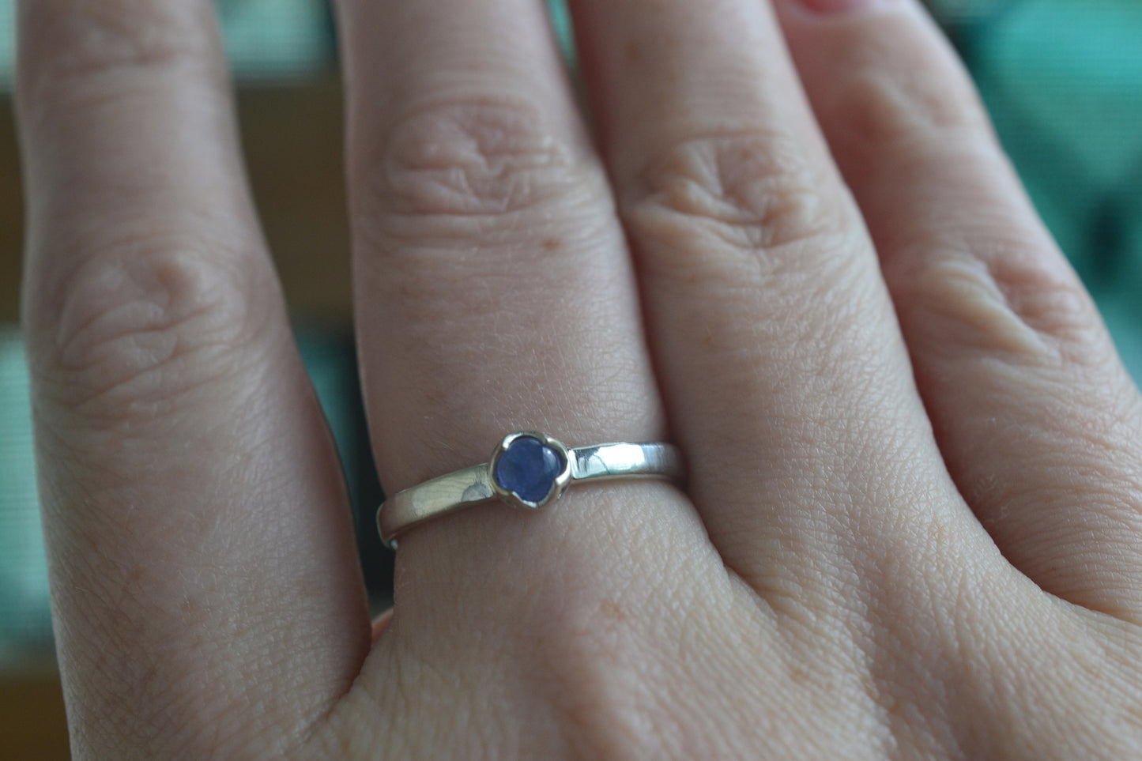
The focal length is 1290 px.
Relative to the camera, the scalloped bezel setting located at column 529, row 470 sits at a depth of 0.08 m.
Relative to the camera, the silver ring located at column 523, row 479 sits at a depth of 0.08 m.
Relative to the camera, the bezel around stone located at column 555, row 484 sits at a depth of 0.08 m.
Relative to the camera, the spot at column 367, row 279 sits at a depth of 0.09 m.
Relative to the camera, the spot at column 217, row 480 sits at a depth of 0.08 m.
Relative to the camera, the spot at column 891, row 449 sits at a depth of 0.09 m.
